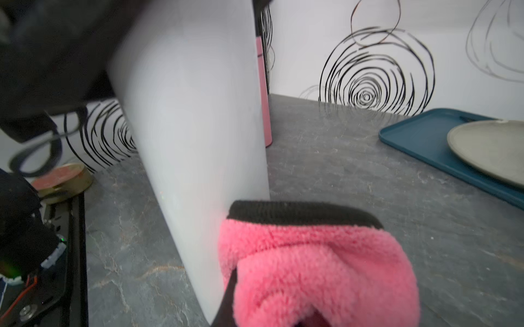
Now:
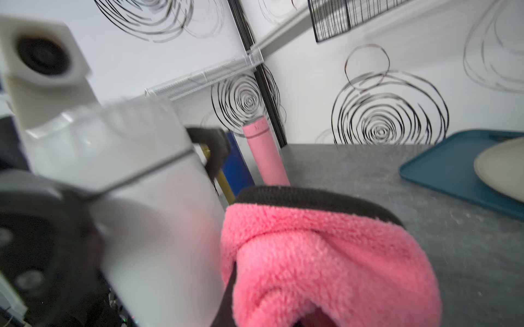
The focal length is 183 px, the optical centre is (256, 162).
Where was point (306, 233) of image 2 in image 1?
moved
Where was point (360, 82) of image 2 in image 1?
[362, 36]
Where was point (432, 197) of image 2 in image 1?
[404, 160]
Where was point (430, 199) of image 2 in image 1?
[402, 161]
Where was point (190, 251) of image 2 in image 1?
moved
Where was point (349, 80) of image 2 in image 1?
[352, 31]
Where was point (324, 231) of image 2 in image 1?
moved
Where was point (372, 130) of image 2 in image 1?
[358, 93]
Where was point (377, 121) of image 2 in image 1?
[366, 85]
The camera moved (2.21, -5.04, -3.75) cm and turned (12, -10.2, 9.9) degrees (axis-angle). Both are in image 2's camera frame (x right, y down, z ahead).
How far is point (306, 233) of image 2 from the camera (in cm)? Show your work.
In image 1: it moved, so can't triangulate
Depth by eye ≈ 6.5 cm
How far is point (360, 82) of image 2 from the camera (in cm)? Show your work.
In image 1: (362, 36)
Lens distortion: small, but non-square pixels can throw off triangulation
Depth by eye ≈ 56.4 cm
